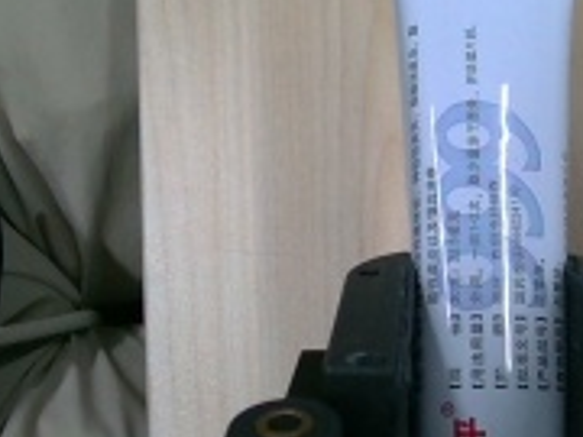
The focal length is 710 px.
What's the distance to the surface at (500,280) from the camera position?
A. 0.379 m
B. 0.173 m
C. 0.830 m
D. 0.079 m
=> D
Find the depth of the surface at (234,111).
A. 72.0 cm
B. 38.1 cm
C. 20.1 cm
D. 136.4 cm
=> C
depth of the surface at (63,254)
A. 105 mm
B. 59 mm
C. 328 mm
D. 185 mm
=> C
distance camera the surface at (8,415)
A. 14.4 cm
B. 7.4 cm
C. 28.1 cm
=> C
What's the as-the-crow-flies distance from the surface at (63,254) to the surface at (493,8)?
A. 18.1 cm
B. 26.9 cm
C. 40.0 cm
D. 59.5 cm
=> B
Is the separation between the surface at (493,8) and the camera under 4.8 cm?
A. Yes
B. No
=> B
